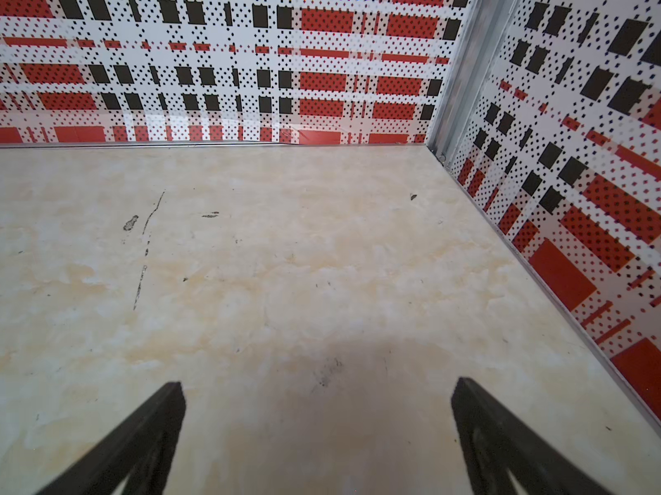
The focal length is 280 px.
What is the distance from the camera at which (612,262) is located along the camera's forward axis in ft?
0.87

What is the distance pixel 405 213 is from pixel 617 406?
210 mm

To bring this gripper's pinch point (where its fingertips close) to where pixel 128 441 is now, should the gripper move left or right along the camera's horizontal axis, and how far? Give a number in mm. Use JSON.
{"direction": "left", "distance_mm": 44}

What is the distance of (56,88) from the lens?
0.35m

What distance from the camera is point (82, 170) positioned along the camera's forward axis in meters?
0.31

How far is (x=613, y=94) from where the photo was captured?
0.26m

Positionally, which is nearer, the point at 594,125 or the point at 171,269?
the point at 171,269

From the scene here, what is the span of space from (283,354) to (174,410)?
0.364 feet

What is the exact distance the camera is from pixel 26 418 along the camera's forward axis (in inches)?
6.06

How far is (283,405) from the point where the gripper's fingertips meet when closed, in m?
0.09

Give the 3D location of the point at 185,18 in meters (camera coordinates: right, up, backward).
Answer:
(-0.181, 0.268, -0.331)

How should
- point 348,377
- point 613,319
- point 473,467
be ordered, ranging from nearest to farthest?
1. point 473,467
2. point 348,377
3. point 613,319

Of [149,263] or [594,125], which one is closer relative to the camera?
[149,263]

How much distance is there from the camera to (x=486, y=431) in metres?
0.08

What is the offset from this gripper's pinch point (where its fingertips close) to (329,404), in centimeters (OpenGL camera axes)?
(0.6, -4.5, -8.3)

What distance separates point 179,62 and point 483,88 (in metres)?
0.42

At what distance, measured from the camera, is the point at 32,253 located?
229mm

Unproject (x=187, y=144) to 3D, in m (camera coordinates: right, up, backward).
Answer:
(-0.213, 0.144, -0.398)

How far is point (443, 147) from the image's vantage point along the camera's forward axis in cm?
45.8

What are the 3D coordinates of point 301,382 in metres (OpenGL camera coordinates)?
(-0.020, -0.083, -0.185)

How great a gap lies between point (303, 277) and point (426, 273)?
0.367ft

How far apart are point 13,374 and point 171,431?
0.17 metres

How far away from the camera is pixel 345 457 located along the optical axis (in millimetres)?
161

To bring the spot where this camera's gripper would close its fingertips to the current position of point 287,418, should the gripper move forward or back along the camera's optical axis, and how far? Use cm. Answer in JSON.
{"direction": "forward", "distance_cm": 7.5}

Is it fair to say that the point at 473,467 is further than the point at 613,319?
No

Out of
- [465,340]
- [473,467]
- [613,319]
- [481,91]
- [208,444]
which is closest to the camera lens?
[473,467]

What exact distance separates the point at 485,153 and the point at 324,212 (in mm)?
264
